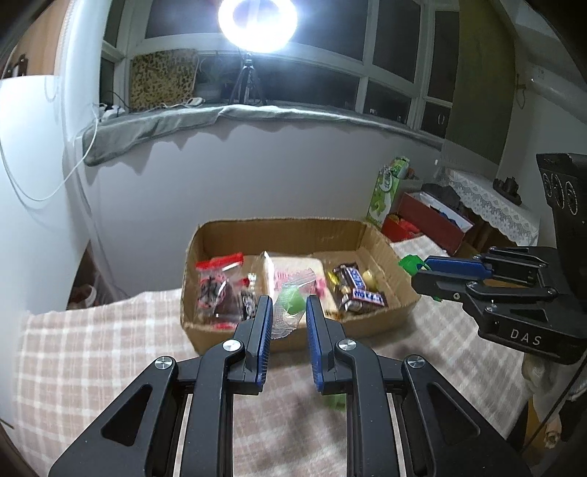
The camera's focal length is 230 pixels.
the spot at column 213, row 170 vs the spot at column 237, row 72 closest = The spot at column 213, row 170
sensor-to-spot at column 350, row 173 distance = 80.9 cm
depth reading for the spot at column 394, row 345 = 23.9 cm
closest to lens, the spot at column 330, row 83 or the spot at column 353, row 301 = The spot at column 353, row 301
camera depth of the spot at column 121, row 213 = 53.1 cm
